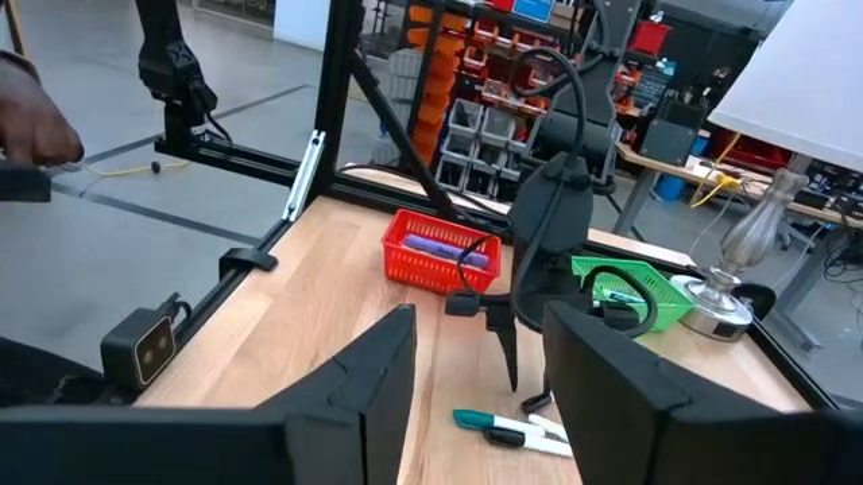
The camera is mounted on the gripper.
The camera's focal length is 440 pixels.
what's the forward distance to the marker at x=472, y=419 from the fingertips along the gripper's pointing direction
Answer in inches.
about 8.5 inches

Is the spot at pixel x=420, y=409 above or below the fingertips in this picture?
below

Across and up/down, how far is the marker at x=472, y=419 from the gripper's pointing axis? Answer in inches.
right by 0.9 inches, then down by 9.0 inches

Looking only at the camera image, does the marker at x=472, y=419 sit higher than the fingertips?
no

